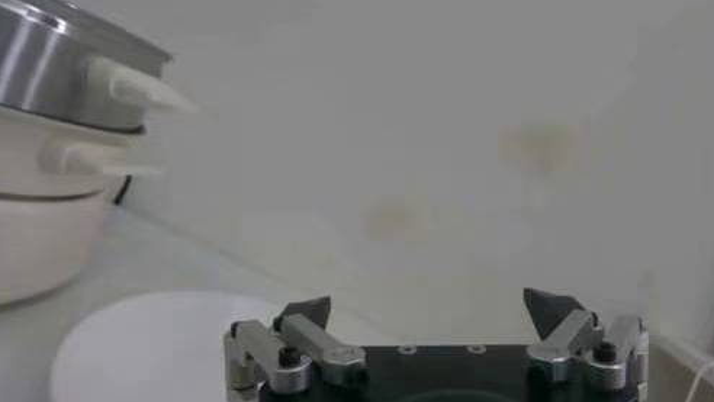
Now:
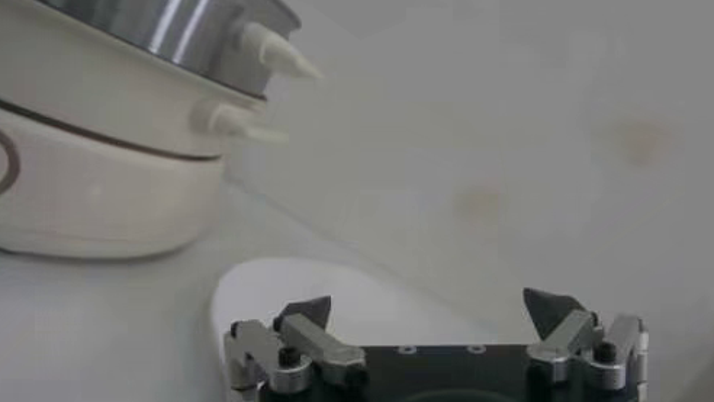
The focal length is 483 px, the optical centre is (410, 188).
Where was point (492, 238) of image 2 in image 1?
[409, 255]
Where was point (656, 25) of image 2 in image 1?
[546, 41]
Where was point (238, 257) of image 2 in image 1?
[133, 294]
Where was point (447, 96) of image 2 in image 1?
[354, 119]
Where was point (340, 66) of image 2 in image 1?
[247, 95]
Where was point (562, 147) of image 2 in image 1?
[468, 161]
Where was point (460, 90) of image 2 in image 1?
[367, 113]
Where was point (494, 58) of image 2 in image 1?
[396, 80]
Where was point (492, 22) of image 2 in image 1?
[392, 46]
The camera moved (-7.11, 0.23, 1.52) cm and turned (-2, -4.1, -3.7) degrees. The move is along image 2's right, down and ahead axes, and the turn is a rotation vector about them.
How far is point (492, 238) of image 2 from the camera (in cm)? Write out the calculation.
Same point in image 1: (409, 255)
Lens distortion: small
With the camera's turn undone = (409, 255) rotated by (2, 4.1, 3.7) degrees = (440, 239)
Shift in x = 440 - 492 = -52 px
Pixels from centre = 440 - 410 = 30 px
Depth = (focal length × move right - pixels from centre × move ahead) / shift = (483 × (-7.11) - 30 × 1.52) / (-52) = (-3434.13 - 45.6) / (-52) = -3479.73 / (-52) = 66.9 cm
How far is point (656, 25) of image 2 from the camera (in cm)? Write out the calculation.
Same point in image 1: (546, 41)
Lens distortion: small
With the camera's turn undone = (546, 41) rotated by (2, 4.1, 3.7) degrees = (596, 29)
Shift in x = 596 - 656 = -60 px
Pixels from centre = 596 - 410 = 186 px
Depth = (focal length × move right - pixels from centre × move ahead) / shift = (483 × (-7.11) - 186 × 1.52) / (-60) = (-3434.13 - 282.72) / (-60) = -3716.85 / (-60) = 61.9 cm
